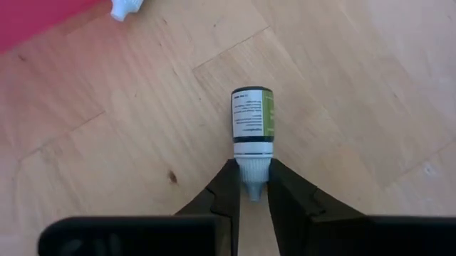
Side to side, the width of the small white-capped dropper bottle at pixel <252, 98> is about 17 mm.
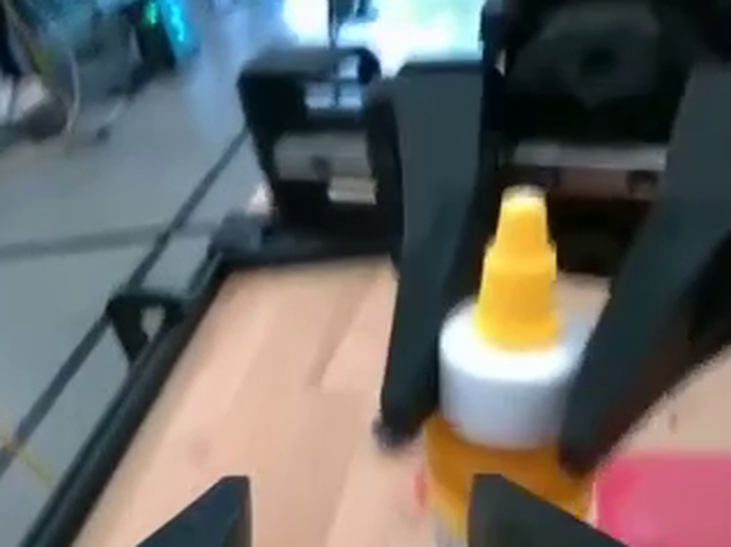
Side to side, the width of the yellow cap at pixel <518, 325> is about 11 mm.
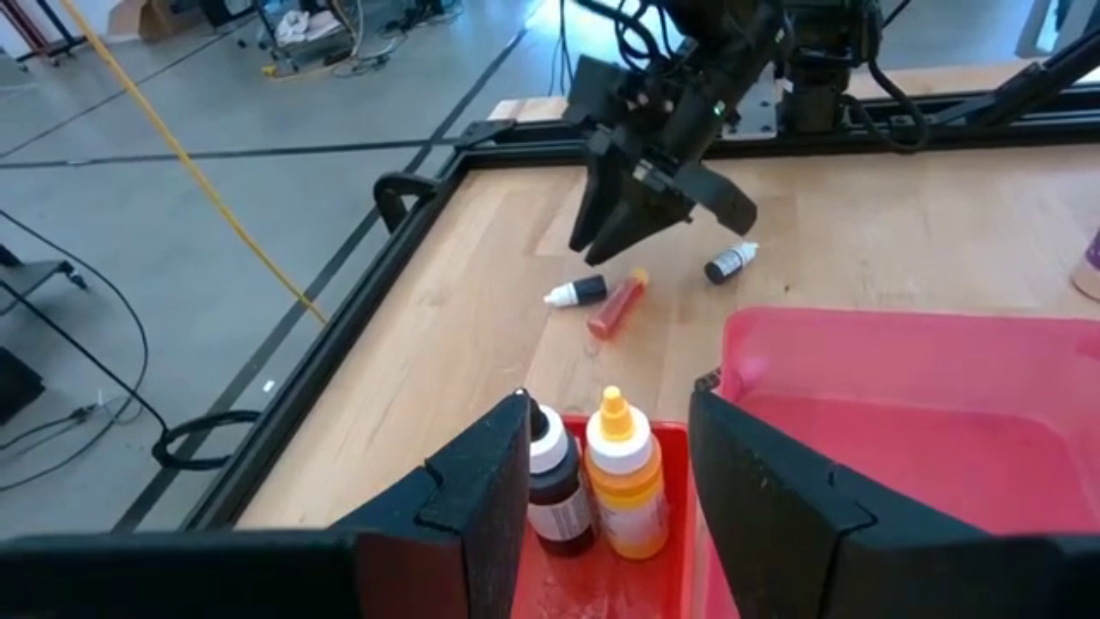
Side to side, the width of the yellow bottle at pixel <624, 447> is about 31 mm.
